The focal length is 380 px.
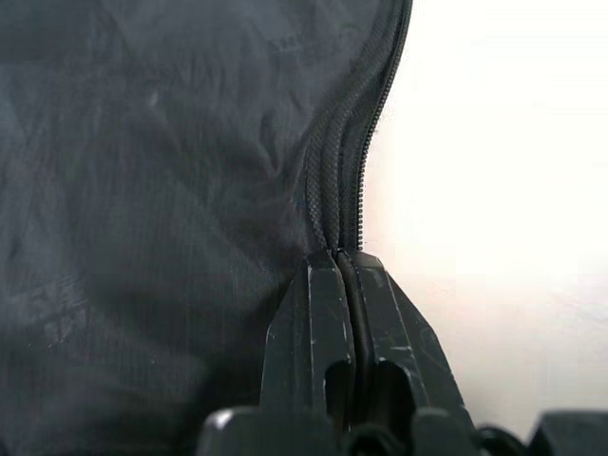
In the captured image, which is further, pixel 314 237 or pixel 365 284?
pixel 314 237

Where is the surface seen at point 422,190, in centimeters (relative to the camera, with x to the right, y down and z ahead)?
(3.9, -1.3, 12.2)

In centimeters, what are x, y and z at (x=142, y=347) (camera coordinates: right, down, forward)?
(-4.4, 3.2, 10.3)

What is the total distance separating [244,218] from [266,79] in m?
0.052

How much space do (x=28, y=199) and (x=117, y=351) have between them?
66mm

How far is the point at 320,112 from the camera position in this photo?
0.386ft

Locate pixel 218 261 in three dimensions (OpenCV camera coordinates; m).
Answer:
(-0.024, 0.009, 0.107)

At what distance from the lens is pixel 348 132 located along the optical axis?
11.3 cm

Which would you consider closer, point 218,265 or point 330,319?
point 330,319

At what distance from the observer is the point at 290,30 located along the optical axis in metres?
0.132

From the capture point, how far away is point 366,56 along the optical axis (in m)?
0.125

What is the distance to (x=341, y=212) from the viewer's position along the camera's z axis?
10.3 centimetres

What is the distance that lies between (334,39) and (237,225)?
2.93 inches

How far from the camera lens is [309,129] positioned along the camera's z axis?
116 millimetres

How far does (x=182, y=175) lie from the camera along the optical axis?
0.389ft

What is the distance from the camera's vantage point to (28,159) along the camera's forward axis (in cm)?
13.3

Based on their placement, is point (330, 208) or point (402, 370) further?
point (330, 208)

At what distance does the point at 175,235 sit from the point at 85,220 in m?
0.033

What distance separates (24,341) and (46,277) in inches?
0.75

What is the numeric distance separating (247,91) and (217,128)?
0.017 m

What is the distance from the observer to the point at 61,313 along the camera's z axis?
0.110 meters
